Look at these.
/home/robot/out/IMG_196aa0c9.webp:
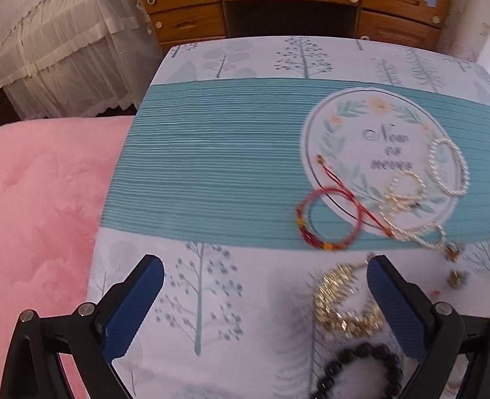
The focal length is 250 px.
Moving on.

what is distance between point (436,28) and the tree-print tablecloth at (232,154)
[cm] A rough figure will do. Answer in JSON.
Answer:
{"answer_cm": 95}
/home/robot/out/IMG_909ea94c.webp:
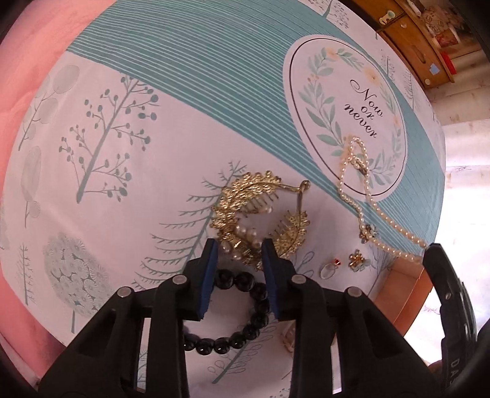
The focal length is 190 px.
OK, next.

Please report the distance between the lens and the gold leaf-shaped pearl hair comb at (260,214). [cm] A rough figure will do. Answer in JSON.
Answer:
{"answer_cm": 14}
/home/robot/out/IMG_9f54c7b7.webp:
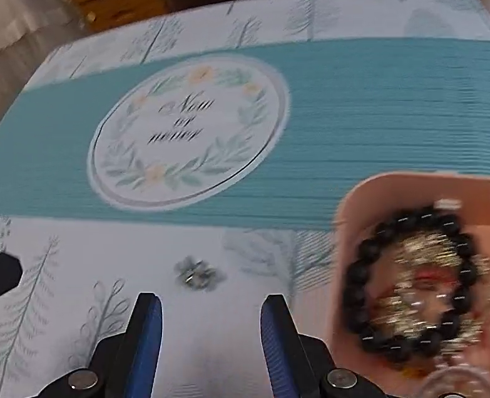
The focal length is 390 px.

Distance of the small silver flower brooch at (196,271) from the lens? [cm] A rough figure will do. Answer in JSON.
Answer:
{"answer_cm": 26}
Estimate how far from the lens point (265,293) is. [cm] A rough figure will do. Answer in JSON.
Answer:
{"answer_cm": 24}
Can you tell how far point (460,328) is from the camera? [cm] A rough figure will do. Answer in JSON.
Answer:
{"answer_cm": 17}
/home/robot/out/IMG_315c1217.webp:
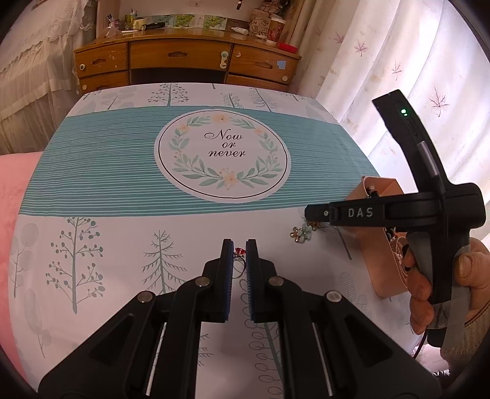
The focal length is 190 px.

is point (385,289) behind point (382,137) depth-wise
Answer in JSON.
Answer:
{"answer": false}
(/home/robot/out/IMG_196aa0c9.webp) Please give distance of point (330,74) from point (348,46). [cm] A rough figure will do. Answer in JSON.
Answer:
{"answer_cm": 9}
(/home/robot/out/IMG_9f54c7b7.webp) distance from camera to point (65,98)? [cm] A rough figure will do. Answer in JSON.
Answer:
{"answer_cm": 46}
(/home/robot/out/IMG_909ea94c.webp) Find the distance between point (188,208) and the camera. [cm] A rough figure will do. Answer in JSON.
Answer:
{"answer_cm": 13}
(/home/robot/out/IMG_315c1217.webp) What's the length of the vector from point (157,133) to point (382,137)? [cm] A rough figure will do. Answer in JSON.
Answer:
{"answer_cm": 55}
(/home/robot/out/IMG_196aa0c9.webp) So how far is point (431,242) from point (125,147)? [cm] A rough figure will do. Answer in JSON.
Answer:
{"answer_cm": 39}
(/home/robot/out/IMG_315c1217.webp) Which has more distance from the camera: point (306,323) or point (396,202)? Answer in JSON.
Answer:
{"answer": "point (396,202)"}
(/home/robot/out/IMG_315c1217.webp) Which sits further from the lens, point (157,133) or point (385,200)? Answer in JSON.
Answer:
{"answer": "point (157,133)"}
